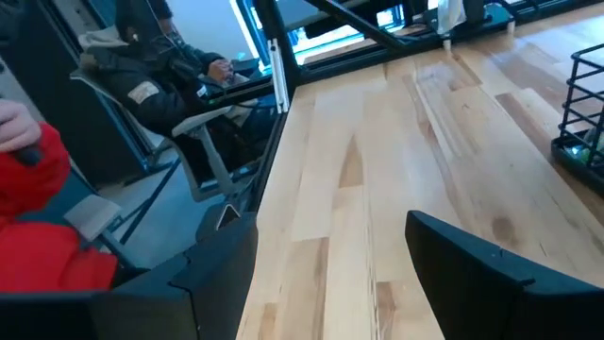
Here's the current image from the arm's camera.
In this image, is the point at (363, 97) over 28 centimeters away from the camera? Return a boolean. true
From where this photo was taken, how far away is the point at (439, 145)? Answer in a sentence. It's roughly 36.5 centimeters from the lens.
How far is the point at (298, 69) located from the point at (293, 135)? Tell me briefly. About 20.9 centimeters.
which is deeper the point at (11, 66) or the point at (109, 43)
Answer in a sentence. I think the point at (11, 66).
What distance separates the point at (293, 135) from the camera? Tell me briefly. Around 49.8 centimeters.
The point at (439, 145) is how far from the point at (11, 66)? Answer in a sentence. The distance is about 274.4 centimeters.
